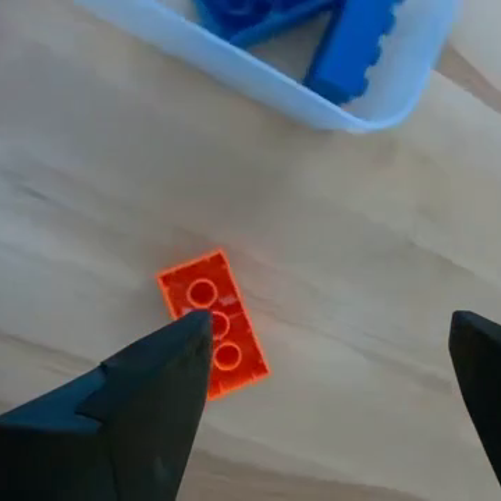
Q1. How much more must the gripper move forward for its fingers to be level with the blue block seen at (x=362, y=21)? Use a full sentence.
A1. Ignoring sideways offset, the blue block seen at (x=362, y=21) is ahead of the fingertips along the approach axis by 11.9 centimetres.

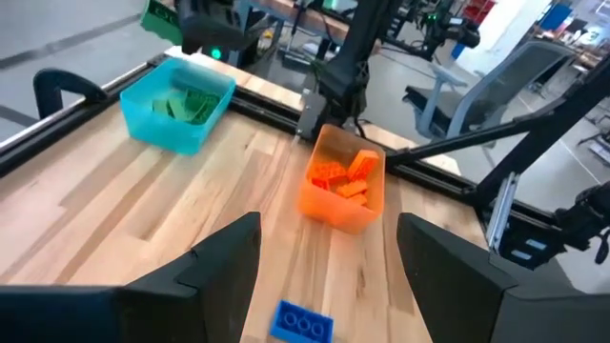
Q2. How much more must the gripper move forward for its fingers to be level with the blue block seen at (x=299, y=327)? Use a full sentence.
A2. Ignoring sideways offset, the blue block seen at (x=299, y=327) is ahead of the fingertips along the approach axis by 15.7 centimetres.

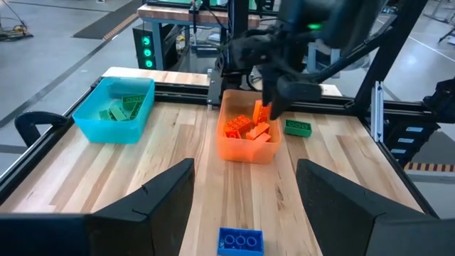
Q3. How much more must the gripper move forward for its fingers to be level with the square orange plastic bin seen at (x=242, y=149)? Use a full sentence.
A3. Ignoring sideways offset, the square orange plastic bin seen at (x=242, y=149) is ahead of the fingertips along the approach axis by 31.5 centimetres.

